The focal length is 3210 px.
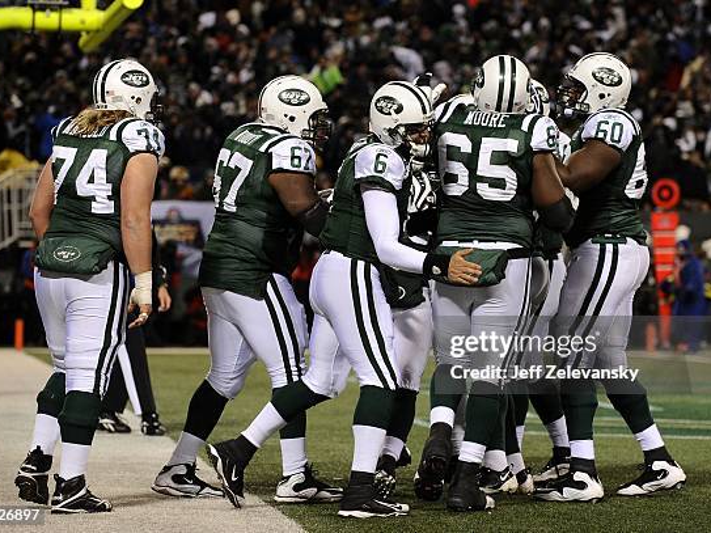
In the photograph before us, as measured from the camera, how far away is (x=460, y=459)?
13.9 m

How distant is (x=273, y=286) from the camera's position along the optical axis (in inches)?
566

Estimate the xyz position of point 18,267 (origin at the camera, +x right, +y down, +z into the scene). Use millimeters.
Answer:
(-4083, 16, 38947)

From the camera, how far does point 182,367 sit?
32098 millimetres

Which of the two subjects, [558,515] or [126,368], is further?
[126,368]

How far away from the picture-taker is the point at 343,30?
157 feet

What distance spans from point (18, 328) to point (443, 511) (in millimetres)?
23942

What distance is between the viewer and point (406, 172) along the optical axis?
44.6ft

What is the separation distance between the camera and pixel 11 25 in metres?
27.4

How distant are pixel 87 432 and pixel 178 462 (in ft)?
4.60

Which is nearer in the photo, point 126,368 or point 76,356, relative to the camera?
point 76,356

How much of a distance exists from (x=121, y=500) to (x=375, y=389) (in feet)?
4.60

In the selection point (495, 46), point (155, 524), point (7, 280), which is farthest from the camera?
point (495, 46)

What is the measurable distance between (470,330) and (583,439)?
119cm

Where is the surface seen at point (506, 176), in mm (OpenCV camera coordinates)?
(652, -391, 13897)

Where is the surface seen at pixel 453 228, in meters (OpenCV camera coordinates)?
(0.43, -0.17, 14.12)

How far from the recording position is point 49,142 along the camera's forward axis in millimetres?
38383

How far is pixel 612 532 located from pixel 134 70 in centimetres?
302

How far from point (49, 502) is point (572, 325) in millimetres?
2833

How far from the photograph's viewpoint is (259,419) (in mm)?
14157

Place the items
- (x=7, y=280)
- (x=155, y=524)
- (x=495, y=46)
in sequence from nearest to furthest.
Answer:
(x=155, y=524) < (x=7, y=280) < (x=495, y=46)

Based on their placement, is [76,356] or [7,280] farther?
[7,280]

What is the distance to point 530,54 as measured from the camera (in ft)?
158
